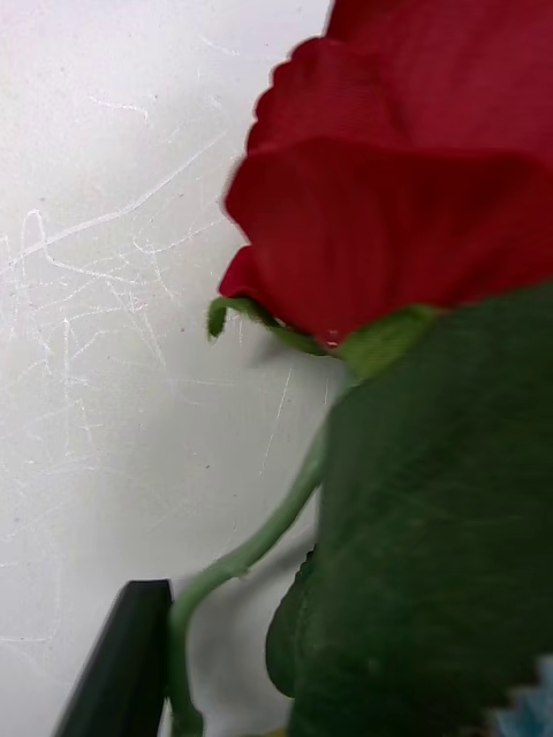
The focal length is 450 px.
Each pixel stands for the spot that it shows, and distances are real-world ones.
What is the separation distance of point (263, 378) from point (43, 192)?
0.080m

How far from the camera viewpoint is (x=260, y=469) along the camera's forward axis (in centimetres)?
11.3

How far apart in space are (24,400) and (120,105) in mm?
85

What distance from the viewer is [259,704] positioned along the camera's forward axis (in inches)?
4.28

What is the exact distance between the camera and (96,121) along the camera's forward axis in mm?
124

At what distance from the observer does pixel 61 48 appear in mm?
126

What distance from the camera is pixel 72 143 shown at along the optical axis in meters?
0.124

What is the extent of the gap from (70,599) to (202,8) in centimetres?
16.3

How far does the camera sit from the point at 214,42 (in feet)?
0.403

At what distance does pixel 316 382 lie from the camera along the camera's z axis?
11.4cm

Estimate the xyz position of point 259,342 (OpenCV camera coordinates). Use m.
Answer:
(-0.004, -0.007, 0.116)

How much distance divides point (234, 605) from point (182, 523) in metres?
0.024

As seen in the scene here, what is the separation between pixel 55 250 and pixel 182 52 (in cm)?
6.5

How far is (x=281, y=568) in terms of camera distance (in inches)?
4.37

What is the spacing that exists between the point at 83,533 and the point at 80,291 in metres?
0.063

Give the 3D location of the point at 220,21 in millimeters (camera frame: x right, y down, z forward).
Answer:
(-15, -96, 123)

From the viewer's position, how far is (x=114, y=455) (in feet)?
0.382

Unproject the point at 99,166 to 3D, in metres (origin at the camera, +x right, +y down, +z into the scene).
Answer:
(-0.048, -0.056, 0.123)
